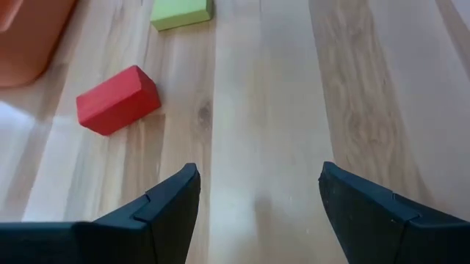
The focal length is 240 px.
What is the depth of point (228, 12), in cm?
23.5
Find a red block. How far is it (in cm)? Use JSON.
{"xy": [123, 99], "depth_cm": 19.1}
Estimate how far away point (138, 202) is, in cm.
6.8
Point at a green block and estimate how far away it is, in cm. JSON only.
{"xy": [175, 13], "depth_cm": 23.7}
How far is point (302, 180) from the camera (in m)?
0.161
